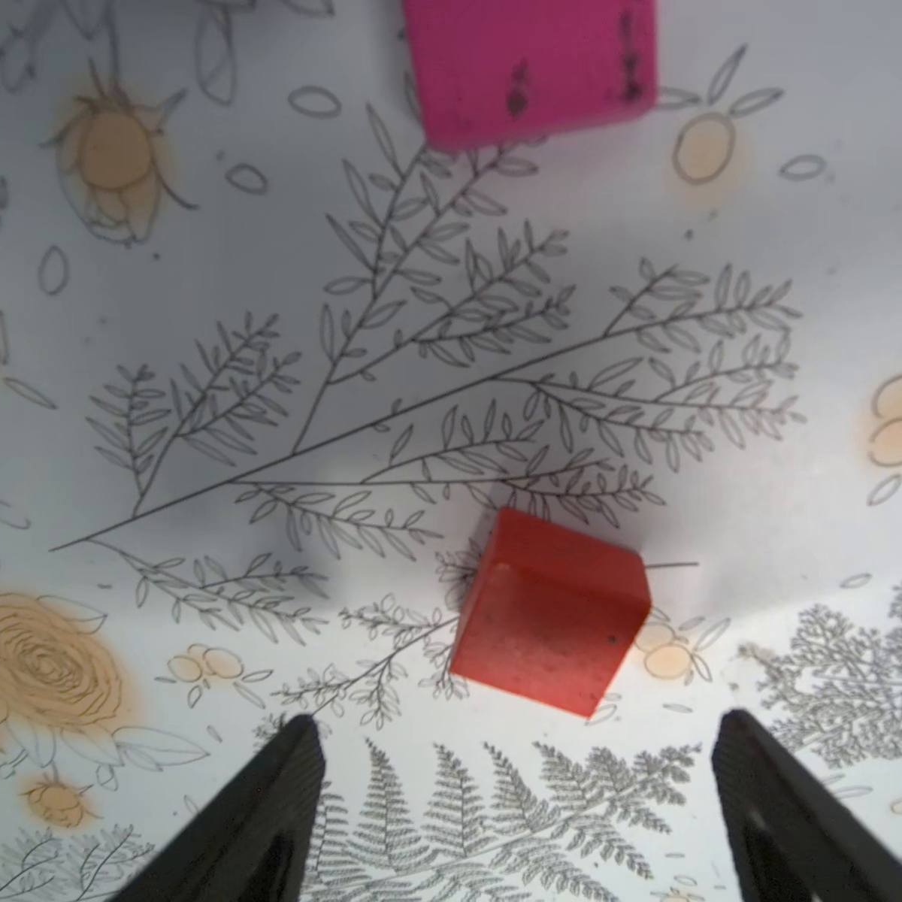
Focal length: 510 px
Q: What distance is the pink block near (x=522, y=67) from the robot's fingertips, in centimetres?
A: ~9.9 cm
Q: How far apart are the fingertips and the red block near (x=558, y=603), in centimetres?
A: ~2.7 cm
Q: How far is it, along the gripper's heading, from the fingertips to the flowery table cover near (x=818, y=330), in centimetres?
A: ~1.9 cm
Q: From the end effector's own viewpoint, up or down to point at the flowery table cover?
A: Up
Q: Is the flowery table cover sitting left or right of the fingertips?
A: Right
